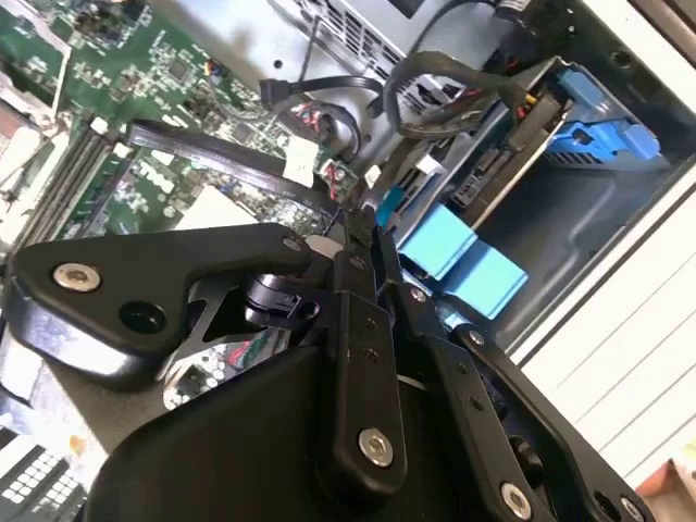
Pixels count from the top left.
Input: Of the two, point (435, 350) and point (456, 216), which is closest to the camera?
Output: Point (435, 350).
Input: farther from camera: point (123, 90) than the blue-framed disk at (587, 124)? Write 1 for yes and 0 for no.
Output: 1
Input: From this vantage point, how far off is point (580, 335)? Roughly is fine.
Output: 36 cm.
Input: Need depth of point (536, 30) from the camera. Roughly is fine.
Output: 18 cm.
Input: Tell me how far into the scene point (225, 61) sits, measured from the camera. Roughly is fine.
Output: 30 cm.
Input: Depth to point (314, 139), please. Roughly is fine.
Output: 30 cm.
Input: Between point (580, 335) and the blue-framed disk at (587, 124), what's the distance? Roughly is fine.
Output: 23 cm.
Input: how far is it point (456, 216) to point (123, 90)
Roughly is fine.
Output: 25 cm.
